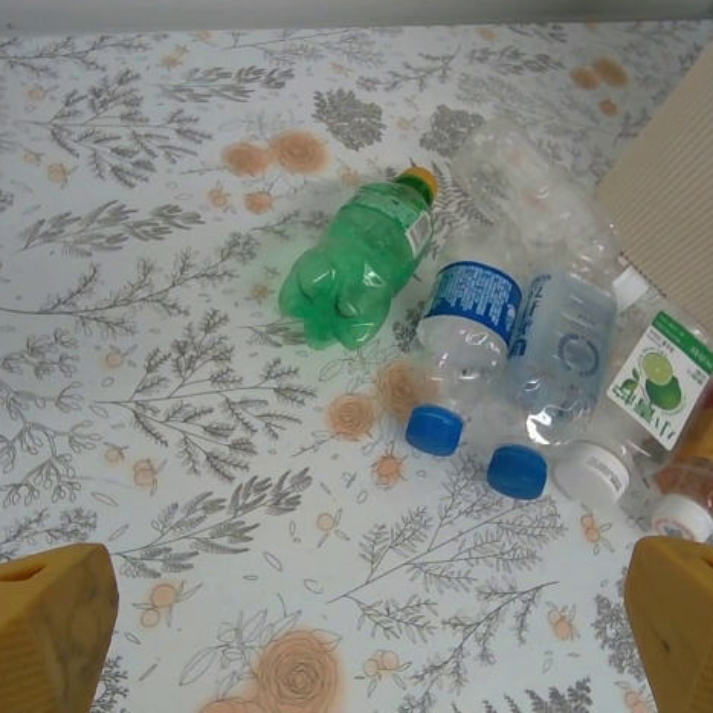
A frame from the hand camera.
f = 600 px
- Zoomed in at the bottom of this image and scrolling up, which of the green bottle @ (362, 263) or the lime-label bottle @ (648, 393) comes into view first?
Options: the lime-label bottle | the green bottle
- the lime-label bottle
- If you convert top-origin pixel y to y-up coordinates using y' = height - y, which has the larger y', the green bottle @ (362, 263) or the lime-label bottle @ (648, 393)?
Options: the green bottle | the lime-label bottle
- the green bottle
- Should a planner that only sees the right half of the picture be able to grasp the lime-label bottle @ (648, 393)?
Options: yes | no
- yes
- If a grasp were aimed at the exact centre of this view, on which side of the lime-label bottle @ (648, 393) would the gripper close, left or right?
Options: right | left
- left
